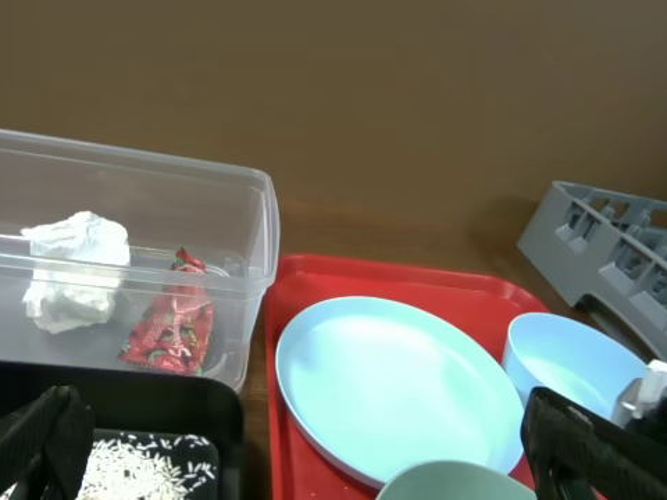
Input: How far do I shift left or right to line up with the pale blue plate at x=400, y=395 (cm)?
Output: right: 7.0
Input: am i left of the red wrapper
Output: No
Input: how much to nudge the hand left or right for the tissue at x=71, y=297
Report lengths in cm.
Output: left: 16.6
Input: What's the range from the camera to the pale blue plate at x=400, y=395 (cm)?
Output: 34.2
Input: how far forward along the approach axis is the tissue at x=71, y=297 relative to the finger tips
Report lengths in cm.
Output: 19.8
